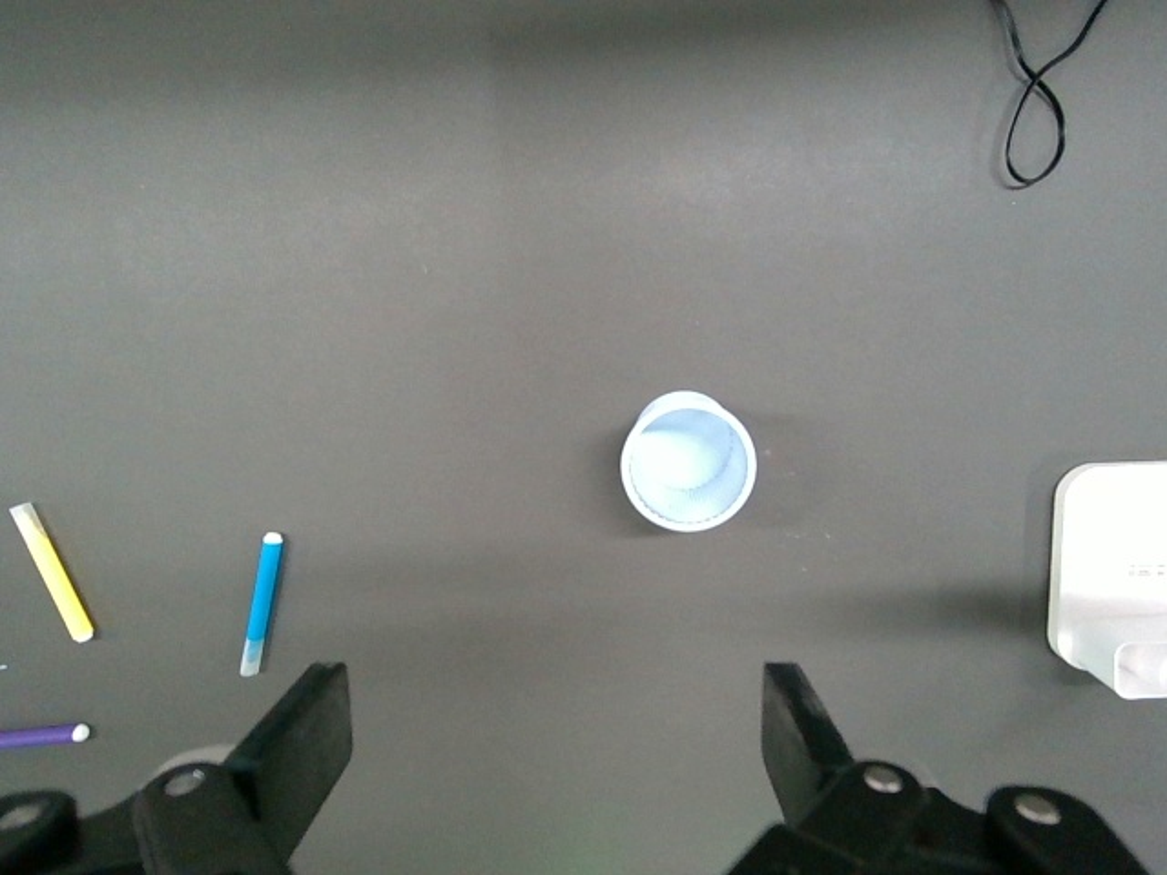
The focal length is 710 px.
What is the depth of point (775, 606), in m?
0.59
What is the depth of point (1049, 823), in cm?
9.2
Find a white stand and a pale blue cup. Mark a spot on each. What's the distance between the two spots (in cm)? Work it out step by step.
White stand: pixel (1113, 575), depth ≈ 55.2 cm
Pale blue cup: pixel (688, 460), depth ≈ 55.1 cm
Difference in the image plane ≈ 34.9 cm
Depth difference = 55.2 − 55.1 = 0.1 cm
Straight-line distance = √(difference in the image plane² + depth difference²) = √(34.9² + 0.1²) = 34.9 cm
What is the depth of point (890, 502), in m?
0.56
